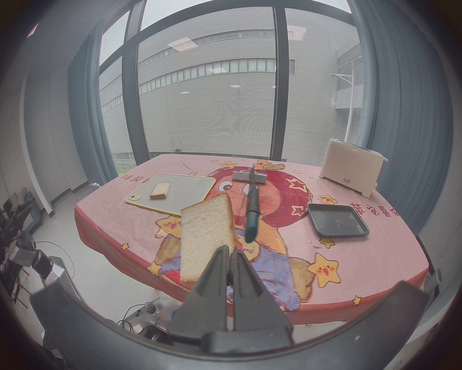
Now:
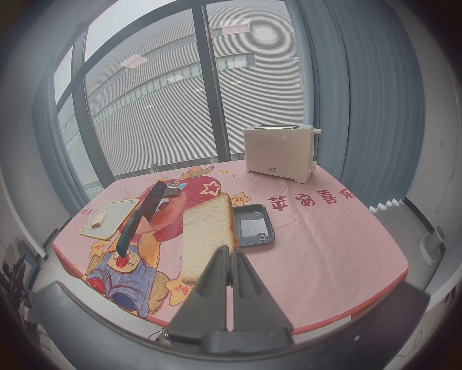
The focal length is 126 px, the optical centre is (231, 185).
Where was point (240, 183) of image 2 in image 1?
[321, 186]
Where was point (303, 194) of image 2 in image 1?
[370, 206]
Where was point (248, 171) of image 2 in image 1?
[322, 177]
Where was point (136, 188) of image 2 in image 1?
[199, 166]
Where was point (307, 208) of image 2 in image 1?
[376, 216]
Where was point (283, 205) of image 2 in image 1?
[361, 211]
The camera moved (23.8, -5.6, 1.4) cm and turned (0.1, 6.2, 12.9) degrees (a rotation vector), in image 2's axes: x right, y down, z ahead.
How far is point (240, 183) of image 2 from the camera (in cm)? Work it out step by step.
In image 1: (321, 186)
Lens distortion: too large to triangulate
Depth ~ 40.5 cm
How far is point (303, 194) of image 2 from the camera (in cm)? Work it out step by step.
In image 1: (370, 206)
Lens distortion: too large to triangulate
Depth ~ 30.9 cm
